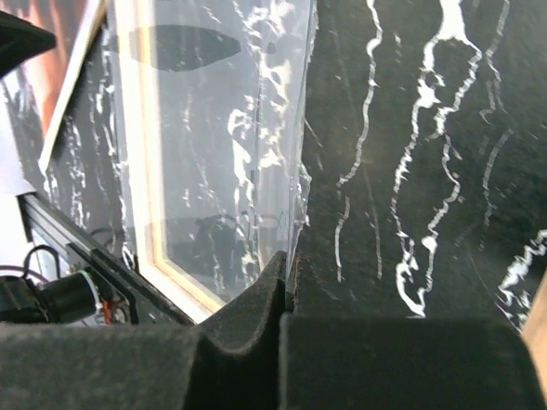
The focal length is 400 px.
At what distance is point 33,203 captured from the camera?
0.73 metres

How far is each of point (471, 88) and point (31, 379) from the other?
6.76 inches

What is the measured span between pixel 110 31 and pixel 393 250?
313 millimetres

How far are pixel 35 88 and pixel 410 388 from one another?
607 millimetres

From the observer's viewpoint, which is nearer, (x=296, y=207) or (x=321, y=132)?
(x=321, y=132)

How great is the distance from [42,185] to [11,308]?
0.760ft

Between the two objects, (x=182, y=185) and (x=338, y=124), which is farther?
(x=182, y=185)

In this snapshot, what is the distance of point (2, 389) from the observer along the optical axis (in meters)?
0.03

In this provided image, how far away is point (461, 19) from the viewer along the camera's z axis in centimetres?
15.5

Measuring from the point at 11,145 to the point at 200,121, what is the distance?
57.8cm

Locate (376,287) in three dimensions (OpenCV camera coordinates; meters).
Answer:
(0.058, 0.046, 0.219)

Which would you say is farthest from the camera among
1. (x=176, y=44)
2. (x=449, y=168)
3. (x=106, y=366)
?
(x=176, y=44)

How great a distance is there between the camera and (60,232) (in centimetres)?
65.7

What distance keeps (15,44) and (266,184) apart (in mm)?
211

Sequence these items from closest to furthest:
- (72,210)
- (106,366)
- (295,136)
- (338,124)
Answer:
(106,366) < (338,124) < (295,136) < (72,210)

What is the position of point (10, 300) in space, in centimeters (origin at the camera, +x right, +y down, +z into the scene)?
(-29.9, 10.9, 48.3)

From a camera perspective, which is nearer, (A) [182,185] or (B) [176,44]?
(B) [176,44]

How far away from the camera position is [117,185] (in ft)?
1.45

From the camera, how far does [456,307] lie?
0.19m

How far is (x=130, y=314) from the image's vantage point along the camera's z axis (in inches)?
19.89

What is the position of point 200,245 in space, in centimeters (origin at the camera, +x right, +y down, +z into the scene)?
(-6.1, 3.4, 34.6)

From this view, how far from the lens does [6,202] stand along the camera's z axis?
75.1 centimetres

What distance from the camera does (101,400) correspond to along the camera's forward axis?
3.1cm
